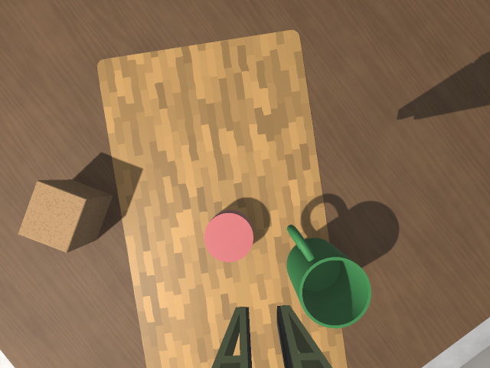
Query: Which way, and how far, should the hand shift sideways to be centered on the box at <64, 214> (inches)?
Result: 8.0 to the left
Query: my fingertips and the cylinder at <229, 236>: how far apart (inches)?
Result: 7.9
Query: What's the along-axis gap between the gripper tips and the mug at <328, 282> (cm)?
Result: 19.0
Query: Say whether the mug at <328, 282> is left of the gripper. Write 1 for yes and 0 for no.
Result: 0
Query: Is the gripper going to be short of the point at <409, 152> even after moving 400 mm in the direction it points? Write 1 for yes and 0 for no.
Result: 0
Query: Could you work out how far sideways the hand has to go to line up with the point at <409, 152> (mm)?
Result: 214 to the right
